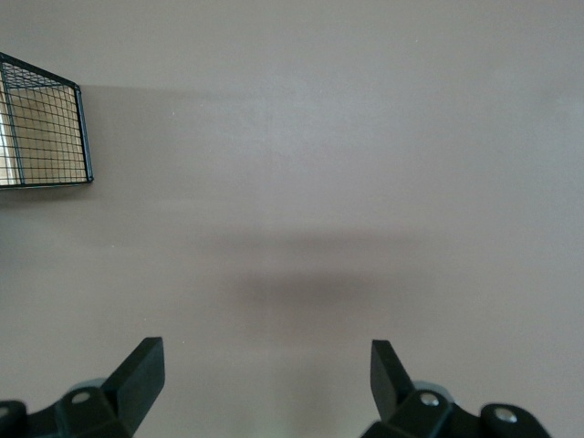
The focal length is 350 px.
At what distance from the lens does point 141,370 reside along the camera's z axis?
12.8 centimetres

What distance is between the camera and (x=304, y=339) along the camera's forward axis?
0.61 m

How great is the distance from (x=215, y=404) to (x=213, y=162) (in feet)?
1.42

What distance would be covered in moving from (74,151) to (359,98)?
0.46 m

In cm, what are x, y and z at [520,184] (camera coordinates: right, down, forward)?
(36.9, -5.8, 57.1)

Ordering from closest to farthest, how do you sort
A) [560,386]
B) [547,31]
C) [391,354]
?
1. [391,354]
2. [547,31]
3. [560,386]

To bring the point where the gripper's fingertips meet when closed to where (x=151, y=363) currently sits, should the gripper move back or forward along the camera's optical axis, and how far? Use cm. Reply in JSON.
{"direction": "back", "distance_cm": 2.7}

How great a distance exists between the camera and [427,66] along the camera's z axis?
54.7cm

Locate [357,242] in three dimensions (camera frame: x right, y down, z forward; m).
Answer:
(0.105, 0.036, 0.588)

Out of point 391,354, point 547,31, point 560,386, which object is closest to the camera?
point 391,354

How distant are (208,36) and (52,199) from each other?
0.37 meters

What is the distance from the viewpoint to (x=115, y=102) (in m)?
0.56

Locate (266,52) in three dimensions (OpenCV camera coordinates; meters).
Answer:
(-0.043, -0.261, 0.547)

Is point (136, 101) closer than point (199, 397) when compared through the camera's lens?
Yes

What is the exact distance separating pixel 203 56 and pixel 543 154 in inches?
22.18

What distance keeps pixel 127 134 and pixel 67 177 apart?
0.390 feet

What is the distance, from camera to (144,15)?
541mm

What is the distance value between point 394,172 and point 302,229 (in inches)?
6.94

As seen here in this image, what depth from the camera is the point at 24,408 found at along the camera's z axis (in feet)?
0.46

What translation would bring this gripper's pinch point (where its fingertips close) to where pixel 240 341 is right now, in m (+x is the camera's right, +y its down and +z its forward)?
(-0.083, 0.153, 0.453)

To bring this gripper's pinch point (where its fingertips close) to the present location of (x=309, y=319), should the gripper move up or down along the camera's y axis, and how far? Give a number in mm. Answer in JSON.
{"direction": "down", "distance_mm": 112}

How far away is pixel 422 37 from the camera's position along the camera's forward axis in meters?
0.54

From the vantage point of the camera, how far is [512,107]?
554mm

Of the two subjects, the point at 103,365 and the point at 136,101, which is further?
the point at 103,365

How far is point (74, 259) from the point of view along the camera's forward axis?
600 mm

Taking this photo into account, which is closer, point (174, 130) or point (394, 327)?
point (174, 130)

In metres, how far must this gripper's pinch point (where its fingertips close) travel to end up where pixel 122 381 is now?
0.07
